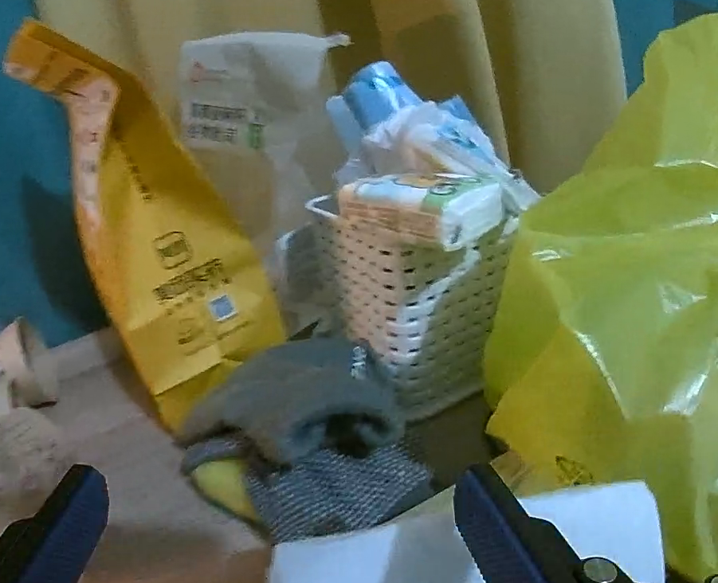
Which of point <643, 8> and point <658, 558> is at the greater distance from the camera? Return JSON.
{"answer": "point <643, 8>"}
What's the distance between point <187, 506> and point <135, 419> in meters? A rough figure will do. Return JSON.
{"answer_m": 0.10}
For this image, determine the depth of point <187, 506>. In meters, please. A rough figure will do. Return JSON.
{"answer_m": 0.23}
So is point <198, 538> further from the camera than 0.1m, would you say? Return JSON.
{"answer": true}
